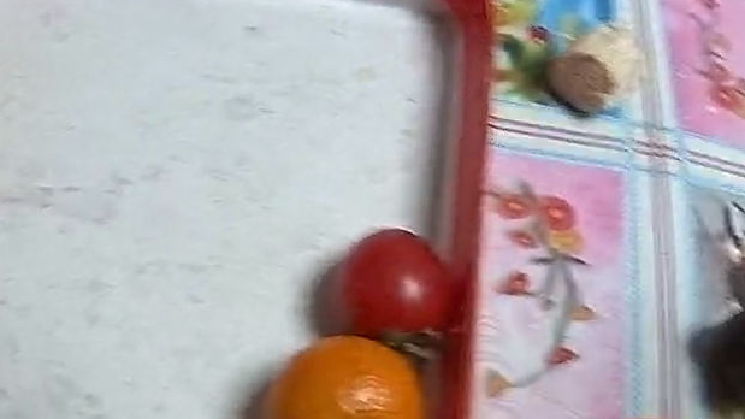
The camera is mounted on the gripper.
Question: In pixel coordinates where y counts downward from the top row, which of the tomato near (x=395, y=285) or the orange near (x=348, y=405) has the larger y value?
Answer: the orange

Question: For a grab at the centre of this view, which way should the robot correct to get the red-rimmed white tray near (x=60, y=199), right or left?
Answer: left

